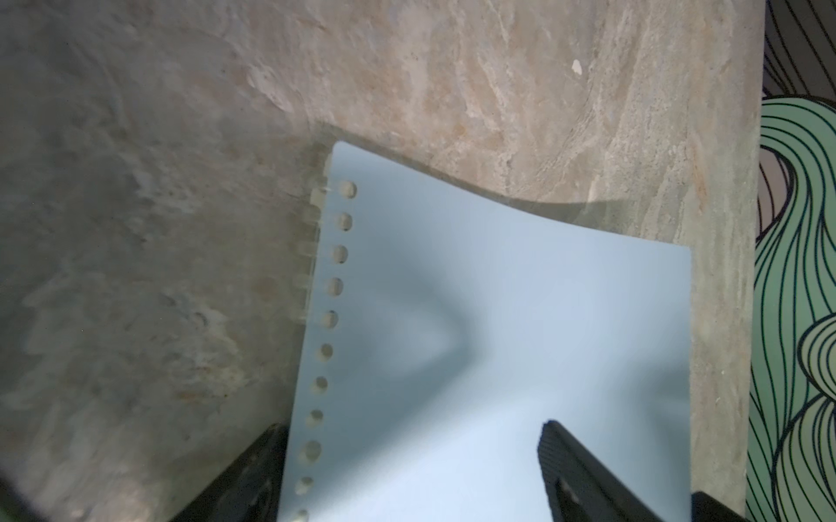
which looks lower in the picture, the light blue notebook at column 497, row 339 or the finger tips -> The finger tips
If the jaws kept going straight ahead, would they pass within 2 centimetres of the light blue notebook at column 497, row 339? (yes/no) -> No
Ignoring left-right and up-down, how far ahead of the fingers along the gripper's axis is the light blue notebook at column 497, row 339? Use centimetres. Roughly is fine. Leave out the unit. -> 4
